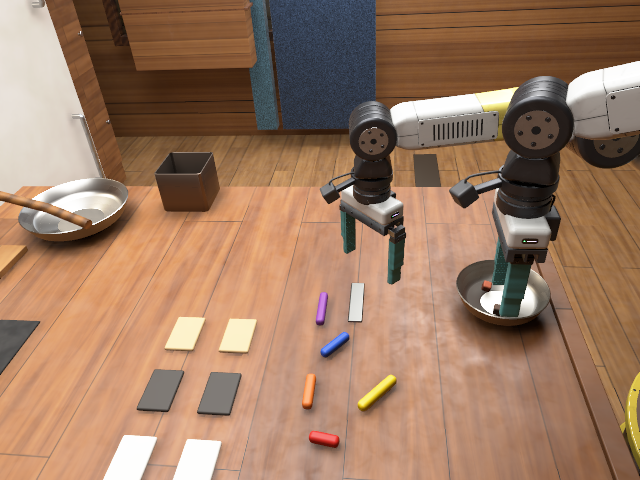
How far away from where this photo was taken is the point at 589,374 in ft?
2.972

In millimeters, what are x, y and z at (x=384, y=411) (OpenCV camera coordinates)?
(109, 290, 885)

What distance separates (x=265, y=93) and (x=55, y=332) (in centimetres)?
262.8

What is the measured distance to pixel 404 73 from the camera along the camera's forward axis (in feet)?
11.493

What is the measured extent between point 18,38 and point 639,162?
241.9 centimetres

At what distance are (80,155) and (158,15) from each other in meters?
1.005

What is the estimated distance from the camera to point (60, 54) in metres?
2.535

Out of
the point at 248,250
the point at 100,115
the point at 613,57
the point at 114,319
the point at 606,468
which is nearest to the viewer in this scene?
the point at 606,468

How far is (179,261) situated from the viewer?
126.4 centimetres

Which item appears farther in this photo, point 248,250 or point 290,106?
point 290,106

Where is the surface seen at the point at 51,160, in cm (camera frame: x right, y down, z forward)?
(-127.4, -37.7, 247.8)

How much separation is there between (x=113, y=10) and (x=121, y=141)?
98.0 cm

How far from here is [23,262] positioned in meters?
1.300

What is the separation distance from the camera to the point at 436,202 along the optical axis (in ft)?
4.618

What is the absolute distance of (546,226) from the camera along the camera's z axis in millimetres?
616

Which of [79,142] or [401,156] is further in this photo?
[401,156]

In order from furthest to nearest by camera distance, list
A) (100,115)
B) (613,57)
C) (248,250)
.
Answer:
(613,57) > (100,115) > (248,250)

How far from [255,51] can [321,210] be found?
7.239ft

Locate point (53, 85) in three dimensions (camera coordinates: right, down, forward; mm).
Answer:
(-1267, -735, 2485)

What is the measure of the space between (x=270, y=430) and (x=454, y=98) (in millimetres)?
610

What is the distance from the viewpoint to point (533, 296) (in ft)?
3.489

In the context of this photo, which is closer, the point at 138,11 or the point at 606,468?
the point at 606,468

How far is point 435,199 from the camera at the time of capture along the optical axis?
1.420m
